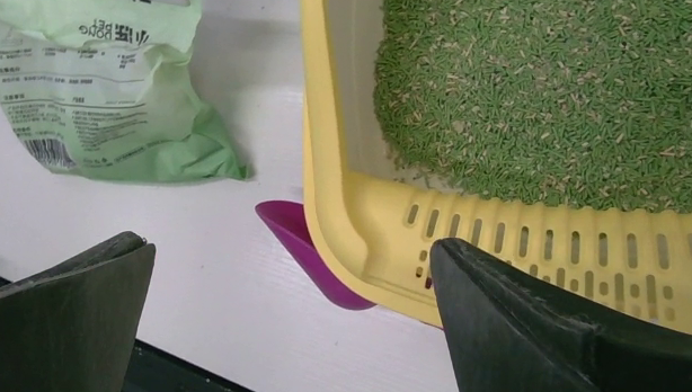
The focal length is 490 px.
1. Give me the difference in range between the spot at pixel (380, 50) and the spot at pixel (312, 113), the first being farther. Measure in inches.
3.3
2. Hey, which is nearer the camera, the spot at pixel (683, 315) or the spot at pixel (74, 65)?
spot at pixel (683, 315)
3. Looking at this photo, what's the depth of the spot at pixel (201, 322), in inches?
17.9
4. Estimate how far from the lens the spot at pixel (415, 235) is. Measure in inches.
11.2
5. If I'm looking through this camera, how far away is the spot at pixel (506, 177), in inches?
13.2
